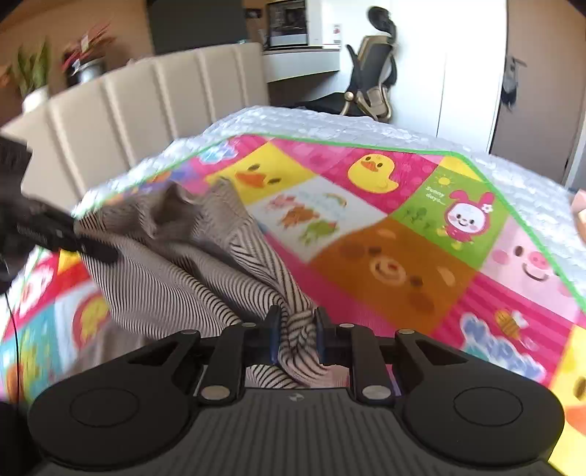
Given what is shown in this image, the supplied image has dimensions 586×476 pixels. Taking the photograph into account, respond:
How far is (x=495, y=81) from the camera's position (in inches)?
44.18

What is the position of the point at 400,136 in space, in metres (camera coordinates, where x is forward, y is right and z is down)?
(0.739, 0.308, -0.343)

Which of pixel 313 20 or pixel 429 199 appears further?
pixel 313 20

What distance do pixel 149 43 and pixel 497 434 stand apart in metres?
1.550

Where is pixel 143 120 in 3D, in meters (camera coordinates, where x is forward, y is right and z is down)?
(0.704, -0.506, -0.417)

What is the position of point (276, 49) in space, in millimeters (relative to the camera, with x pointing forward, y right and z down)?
(1530, -163, -1396)

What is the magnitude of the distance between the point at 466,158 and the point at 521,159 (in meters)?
1.807

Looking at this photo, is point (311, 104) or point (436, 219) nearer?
point (436, 219)

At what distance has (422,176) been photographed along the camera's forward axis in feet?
1.710

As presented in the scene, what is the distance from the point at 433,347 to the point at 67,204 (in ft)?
2.964

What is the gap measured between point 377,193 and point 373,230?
0.130 m

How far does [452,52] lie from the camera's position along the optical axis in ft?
3.833

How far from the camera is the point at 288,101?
168.5 centimetres

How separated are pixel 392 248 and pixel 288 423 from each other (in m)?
0.369

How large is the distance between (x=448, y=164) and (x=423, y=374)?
23.00 inches

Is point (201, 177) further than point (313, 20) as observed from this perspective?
No

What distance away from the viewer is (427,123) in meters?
1.583

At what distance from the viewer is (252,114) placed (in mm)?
969

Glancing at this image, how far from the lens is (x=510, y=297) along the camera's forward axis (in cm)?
30.8

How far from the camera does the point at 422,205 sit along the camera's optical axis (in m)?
0.477

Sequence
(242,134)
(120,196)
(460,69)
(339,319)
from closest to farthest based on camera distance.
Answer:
(339,319)
(120,196)
(242,134)
(460,69)

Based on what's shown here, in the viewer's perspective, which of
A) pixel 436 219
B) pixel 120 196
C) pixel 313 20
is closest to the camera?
pixel 436 219

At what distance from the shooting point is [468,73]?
1.198 meters
